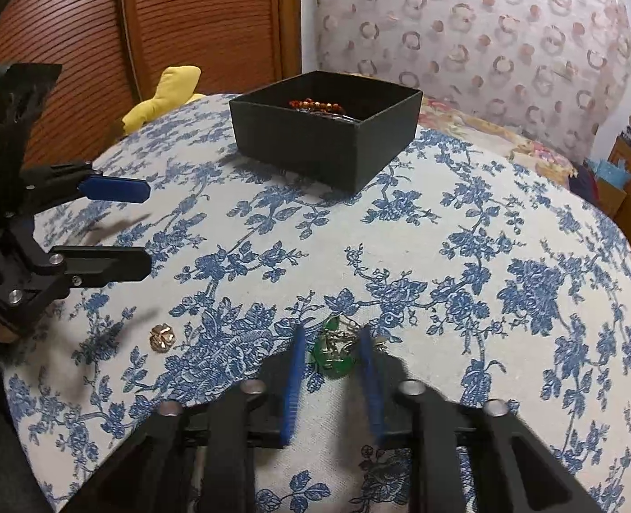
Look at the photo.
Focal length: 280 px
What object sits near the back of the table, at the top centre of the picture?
An open black box
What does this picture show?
Black grippers with blue-tipped fingers reach over a table with a blue-and-white floral cloth, where there are small shiny trinkets, an open black box and a soft-looking yellow object.
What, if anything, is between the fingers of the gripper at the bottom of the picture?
A small green and shiny metallic trinket is between its fingers.
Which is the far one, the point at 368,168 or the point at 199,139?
the point at 199,139
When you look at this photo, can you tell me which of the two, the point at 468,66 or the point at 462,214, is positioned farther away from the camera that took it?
the point at 468,66
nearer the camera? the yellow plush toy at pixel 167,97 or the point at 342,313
the point at 342,313
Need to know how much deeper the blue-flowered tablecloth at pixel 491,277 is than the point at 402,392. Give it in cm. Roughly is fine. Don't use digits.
seven centimetres
